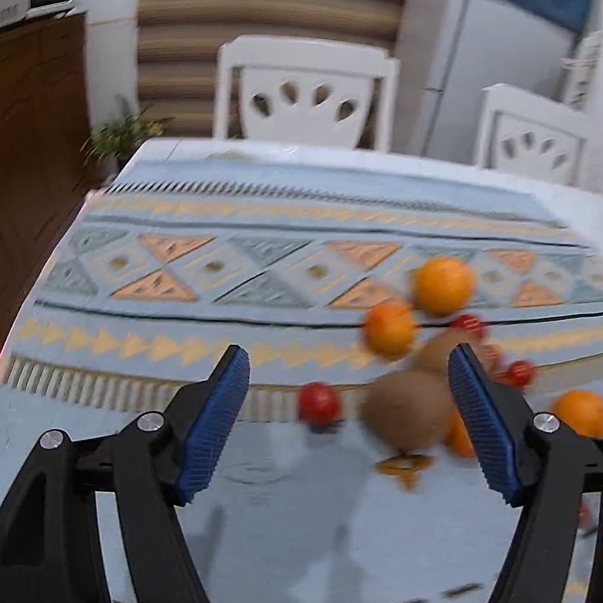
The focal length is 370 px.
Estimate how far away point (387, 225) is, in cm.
43.0
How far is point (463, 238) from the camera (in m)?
0.440
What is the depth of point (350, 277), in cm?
35.7
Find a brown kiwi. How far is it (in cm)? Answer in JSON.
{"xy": [406, 407], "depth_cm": 21.5}
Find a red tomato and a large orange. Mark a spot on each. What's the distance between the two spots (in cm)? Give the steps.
Red tomato: at (318, 402), depth ≈ 22.9 cm
Large orange: at (442, 284), depth ≈ 32.0 cm
Gap across the image ≈ 12.8 cm
Depth gap = 32.0 − 22.9 = 9.1 cm
Total distance = √(gap across the image² + depth gap²) = √(12.8² + 9.1²) = 15.7 cm
